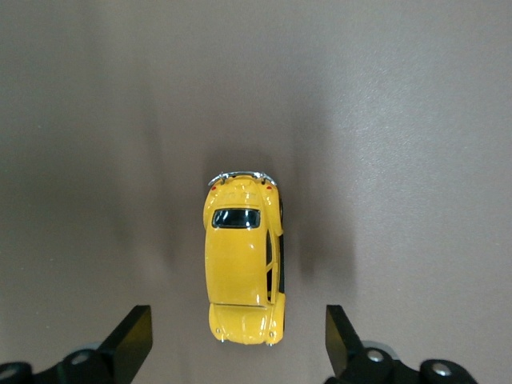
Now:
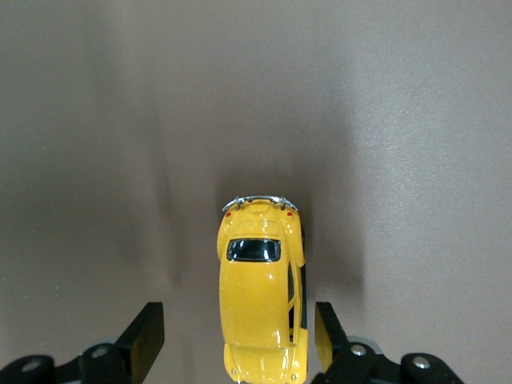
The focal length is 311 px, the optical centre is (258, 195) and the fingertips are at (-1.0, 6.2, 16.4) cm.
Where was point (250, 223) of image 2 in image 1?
[233, 195]
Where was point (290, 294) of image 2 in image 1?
[268, 258]
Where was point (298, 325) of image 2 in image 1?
[276, 288]
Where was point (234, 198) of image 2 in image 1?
[219, 173]
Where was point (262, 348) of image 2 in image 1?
[243, 306]
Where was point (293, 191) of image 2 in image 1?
[273, 168]
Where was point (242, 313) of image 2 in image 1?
[225, 274]
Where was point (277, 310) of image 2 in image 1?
[256, 271]
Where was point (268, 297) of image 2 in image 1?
[248, 259]
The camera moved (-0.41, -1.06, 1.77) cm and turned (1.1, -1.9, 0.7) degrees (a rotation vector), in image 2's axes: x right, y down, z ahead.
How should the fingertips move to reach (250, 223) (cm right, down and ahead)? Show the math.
In image 1: (233, 195)
Lens distortion: small
With the camera's turn undone = (233, 195) rotated by (-1.1, 1.9, -0.7) degrees = (243, 201)
Shift in y = 201 - 223 = -22 px
Pixels from centre = 201 - 195 = 6 px
Depth = (focal length * move down - pixels from centre * move ahead) / shift = (311 * (-1.06) - 6 * 1.77) / (-22) = (-329.66 - 10.62) / (-22) = -340.28 / (-22) = 15.5 cm
Right of the camera = (x - centre x) * depth / focal length = (250 - 258) * 15.5 / 311 = -0.4 cm
Down from the camera = (y - centre y) * depth / focal length = (223 - 195) * 15.5 / 311 = 1.4 cm
Offset = (right, down, depth) - fingertips = (-0.4, 1.4, 15.5) - (-1.0, 6.2, 16.4) = (0.6, -4.8, -0.9) cm
Between the fingers? no
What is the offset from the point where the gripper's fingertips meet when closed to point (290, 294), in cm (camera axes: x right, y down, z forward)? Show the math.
In image 1: (268, 258)
Lens distortion: small
With the camera's turn undone = (268, 258) rotated by (-1.1, 1.9, -0.7) degrees = (279, 264)
Shift in y = 264 - 294 = -30 px
Pixels from centre = 264 - 195 = 69 px
Depth = (focal length * move down - pixels from centre * move ahead) / shift = (311 * (-1.06) - 69 * 1.77) / (-30) = (-329.66 - 122.13) / (-30) = -451.79 / (-30) = 15.1 cm
Right of the camera = (x - centre x) * depth / focal length = (290 - 258) * 15.1 / 311 = 1.6 cm
Down from the camera = (y - centre y) * depth / focal length = (294 - 195) * 15.1 / 311 = 4.8 cm
Offset = (right, down, depth) - fingertips = (1.6, 4.8, 15.1) - (-1.0, 6.2, 16.4) = (2.6, -1.4, -1.3) cm
Between the fingers? maybe
